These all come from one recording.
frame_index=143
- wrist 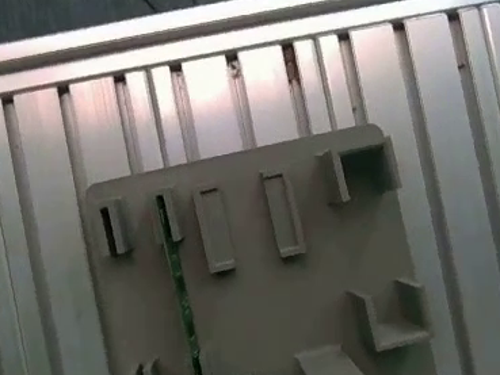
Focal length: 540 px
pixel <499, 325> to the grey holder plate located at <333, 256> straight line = 12.5cm
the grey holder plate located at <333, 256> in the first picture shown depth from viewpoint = 36.3cm
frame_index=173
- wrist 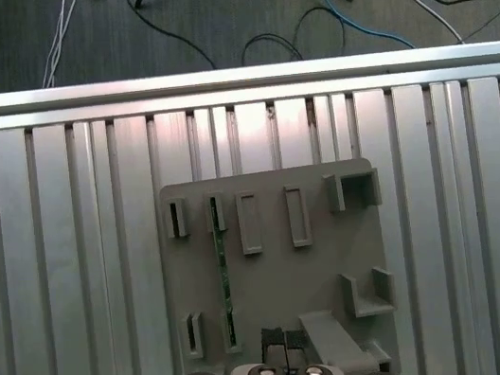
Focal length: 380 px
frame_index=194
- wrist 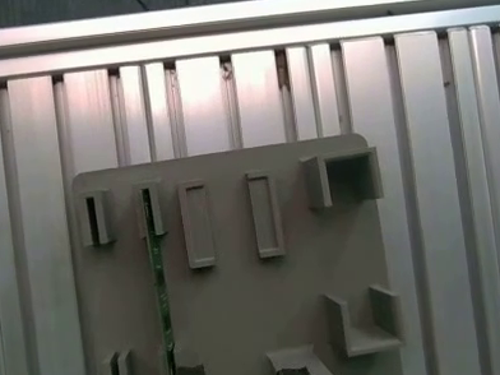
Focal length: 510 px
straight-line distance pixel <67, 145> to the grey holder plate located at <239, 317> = 17.0cm
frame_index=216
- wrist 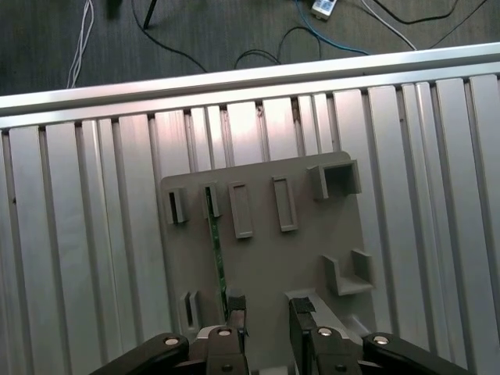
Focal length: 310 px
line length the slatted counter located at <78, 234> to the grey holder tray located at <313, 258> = 25.2cm
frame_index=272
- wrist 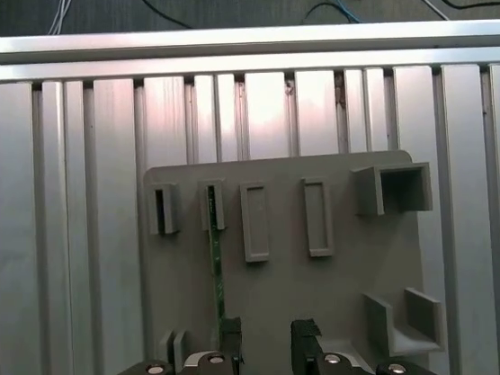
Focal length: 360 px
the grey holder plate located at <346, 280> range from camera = 26.8cm
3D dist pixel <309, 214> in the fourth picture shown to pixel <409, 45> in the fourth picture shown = 121.5cm
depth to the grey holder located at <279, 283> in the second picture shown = 35.4cm
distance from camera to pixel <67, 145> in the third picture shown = 34.8cm
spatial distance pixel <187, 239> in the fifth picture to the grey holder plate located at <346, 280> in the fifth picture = 12.3cm
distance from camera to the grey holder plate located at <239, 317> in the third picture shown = 34.4cm
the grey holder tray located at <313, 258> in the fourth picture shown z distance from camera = 32.9cm
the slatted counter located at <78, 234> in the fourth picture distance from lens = 33.1cm
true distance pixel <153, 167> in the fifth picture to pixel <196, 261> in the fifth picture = 7.8cm
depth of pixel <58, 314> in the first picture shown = 35.8cm
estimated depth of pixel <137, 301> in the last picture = 26.9cm
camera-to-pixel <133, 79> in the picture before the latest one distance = 117.5cm
